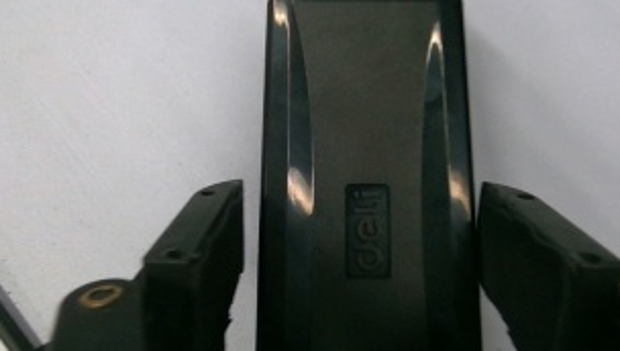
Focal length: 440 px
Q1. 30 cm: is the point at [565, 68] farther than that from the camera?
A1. no

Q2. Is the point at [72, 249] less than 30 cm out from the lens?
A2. yes

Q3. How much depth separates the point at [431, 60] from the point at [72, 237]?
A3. about 4.9 cm

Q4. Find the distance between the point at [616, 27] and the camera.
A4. about 14.3 cm

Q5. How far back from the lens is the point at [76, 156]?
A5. about 13.9 cm

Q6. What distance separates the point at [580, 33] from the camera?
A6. about 14.3 cm

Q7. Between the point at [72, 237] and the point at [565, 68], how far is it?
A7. about 16.2 cm

